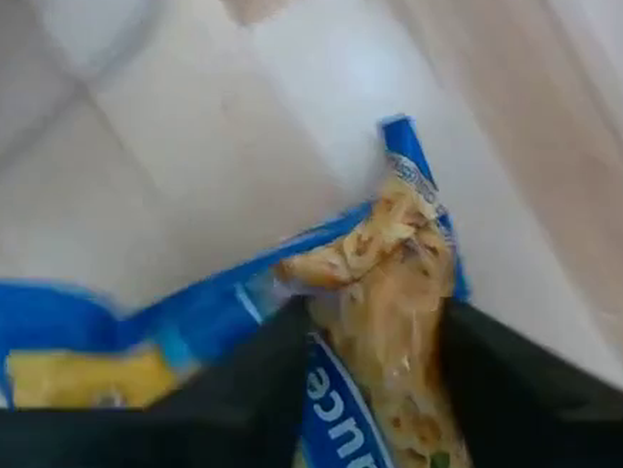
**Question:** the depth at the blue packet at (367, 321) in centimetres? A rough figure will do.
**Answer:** 9

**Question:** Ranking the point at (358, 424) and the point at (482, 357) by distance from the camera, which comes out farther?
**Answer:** point at (358, 424)

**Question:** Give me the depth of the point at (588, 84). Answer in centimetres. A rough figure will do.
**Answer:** 10

